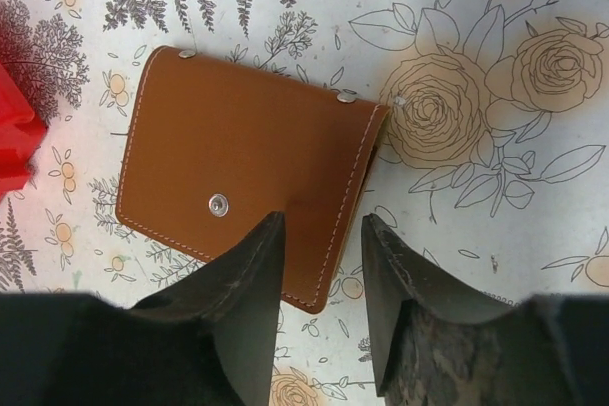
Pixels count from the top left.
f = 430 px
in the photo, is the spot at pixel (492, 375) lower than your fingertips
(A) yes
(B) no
A
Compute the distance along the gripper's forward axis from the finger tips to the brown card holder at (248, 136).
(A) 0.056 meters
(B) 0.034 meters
B
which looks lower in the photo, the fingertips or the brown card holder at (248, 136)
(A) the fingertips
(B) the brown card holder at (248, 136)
A
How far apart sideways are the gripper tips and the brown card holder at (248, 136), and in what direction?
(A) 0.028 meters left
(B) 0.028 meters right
A
